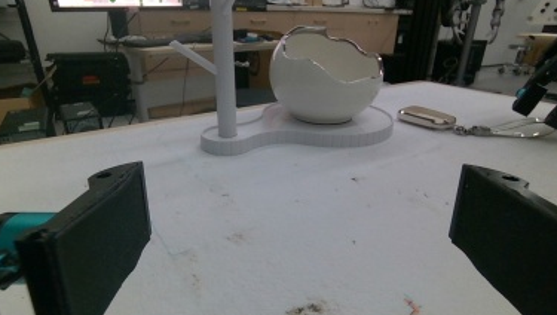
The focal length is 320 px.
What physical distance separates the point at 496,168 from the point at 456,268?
0.624 feet

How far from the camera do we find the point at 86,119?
1.544m

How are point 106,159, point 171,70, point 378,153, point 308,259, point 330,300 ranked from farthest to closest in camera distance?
1. point 171,70
2. point 378,153
3. point 106,159
4. point 308,259
5. point 330,300

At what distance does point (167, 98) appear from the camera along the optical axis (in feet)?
5.943

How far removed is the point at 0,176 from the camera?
0.283 meters

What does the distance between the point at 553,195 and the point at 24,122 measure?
180.1cm

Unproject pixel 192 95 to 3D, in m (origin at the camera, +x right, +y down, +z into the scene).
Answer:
(-0.514, -0.368, 1.908)

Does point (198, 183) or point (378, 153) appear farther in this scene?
point (378, 153)

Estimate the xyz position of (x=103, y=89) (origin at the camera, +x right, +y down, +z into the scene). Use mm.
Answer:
(-1215, -469, 2186)

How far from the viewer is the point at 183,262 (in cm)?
18.9

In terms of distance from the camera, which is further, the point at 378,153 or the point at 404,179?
the point at 378,153

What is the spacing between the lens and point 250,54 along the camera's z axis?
6.783 ft

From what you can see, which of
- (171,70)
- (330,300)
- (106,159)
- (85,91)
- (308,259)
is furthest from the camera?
(85,91)

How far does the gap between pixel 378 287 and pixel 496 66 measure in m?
5.528

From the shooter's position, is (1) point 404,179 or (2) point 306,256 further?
(1) point 404,179

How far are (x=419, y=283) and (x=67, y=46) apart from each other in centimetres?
302.4

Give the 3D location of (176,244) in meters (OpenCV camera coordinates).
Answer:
(-0.066, 0.056, 0.204)

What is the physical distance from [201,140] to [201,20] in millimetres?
1840

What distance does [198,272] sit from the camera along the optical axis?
18.2cm

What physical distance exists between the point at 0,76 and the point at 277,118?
279.5cm

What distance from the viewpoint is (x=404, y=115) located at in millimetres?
470

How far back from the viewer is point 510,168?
0.333 meters

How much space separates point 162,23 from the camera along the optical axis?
183.9cm
